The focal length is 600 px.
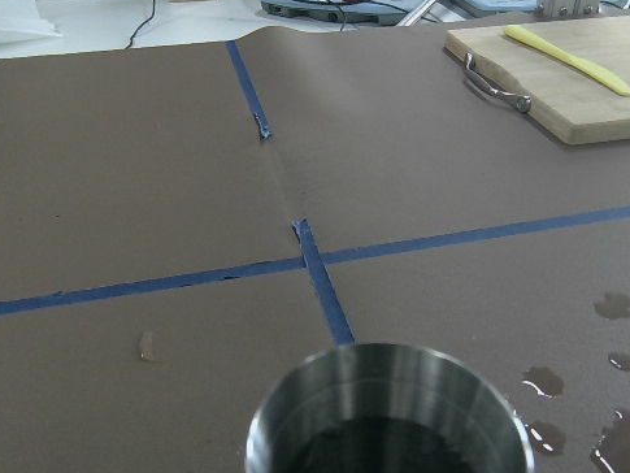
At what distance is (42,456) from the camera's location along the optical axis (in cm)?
23.4

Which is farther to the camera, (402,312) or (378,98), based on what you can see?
(378,98)

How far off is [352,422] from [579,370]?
0.146 metres

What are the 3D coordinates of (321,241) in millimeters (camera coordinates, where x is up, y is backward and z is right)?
(-3, -349, 4)

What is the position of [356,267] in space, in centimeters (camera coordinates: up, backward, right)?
(-1.7, -32.8, 2.3)

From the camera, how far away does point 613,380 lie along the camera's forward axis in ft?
0.855

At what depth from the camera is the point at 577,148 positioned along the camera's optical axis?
43.8 centimetres

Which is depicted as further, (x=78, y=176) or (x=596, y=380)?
(x=78, y=176)

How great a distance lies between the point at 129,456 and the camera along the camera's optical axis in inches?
9.20

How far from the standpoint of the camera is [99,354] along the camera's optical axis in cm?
27.8

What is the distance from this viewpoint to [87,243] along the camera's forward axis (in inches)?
13.76

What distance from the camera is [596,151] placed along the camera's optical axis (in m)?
0.434

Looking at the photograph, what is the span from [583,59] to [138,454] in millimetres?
487

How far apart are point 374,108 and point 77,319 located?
0.301 m

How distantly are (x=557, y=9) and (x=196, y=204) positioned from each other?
1.716 ft

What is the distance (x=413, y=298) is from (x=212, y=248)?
117mm

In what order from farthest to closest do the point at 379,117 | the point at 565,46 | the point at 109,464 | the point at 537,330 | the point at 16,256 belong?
the point at 565,46, the point at 379,117, the point at 16,256, the point at 537,330, the point at 109,464

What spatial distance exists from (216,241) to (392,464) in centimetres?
20.8

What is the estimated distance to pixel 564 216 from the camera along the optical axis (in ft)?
1.199

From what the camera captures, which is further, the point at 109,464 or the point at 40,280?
the point at 40,280

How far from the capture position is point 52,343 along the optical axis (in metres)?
0.284

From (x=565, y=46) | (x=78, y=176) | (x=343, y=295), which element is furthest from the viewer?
(x=565, y=46)

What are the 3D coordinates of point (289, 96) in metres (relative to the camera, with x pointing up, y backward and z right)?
(0.121, -0.524, -0.022)
